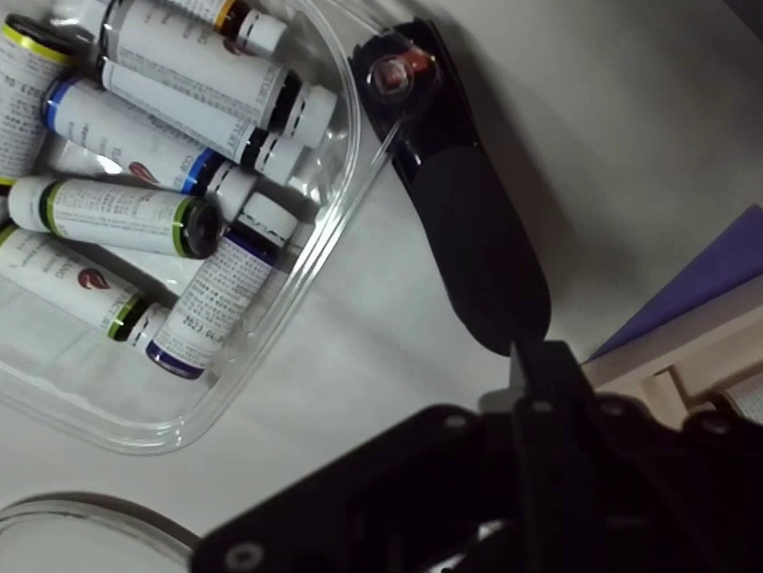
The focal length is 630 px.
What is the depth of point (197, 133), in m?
0.242
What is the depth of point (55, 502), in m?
0.309
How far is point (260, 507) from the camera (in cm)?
9.6
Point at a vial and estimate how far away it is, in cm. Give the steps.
Location: (212, 304)
Edge pixels: (169, 371), (278, 206)
Span in pixels = sqrt((278 - 169)^2 + (371 - 206)^2) = 198 px
True span ≈ 7.9 cm
Distance from the camera = focal length * true span / span in pixels = 630 * 7.9 / 198 = 25.1 cm
